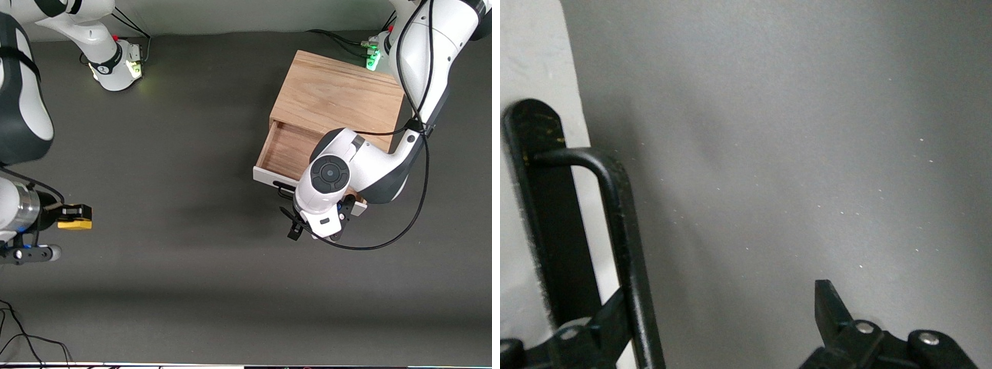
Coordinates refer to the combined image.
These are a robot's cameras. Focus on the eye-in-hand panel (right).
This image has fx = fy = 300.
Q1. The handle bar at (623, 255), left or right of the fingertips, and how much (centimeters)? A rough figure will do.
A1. 4 cm left

